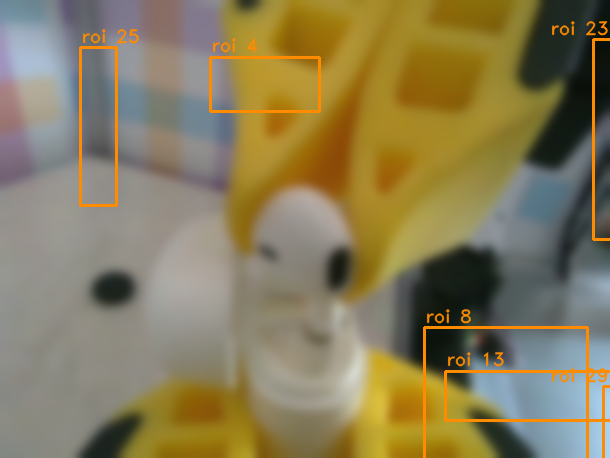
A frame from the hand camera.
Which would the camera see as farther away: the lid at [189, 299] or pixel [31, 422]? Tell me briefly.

Looks like pixel [31, 422].

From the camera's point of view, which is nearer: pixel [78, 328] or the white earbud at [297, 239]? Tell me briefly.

The white earbud at [297, 239] sits closer.

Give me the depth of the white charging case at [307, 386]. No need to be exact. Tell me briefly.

The depth is 6cm.

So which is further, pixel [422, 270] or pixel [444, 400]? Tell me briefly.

Pixel [422, 270], it's more distant.

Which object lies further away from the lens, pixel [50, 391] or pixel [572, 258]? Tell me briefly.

Pixel [572, 258] is further away.

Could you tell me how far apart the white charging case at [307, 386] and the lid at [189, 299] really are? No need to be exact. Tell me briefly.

Roughly 2cm.

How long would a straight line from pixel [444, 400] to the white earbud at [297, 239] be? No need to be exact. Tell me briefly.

That's roughly 4cm.

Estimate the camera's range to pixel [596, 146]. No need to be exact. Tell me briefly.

Roughly 63cm from the viewpoint.

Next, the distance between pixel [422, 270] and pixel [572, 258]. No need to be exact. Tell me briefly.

The distance is about 44cm.

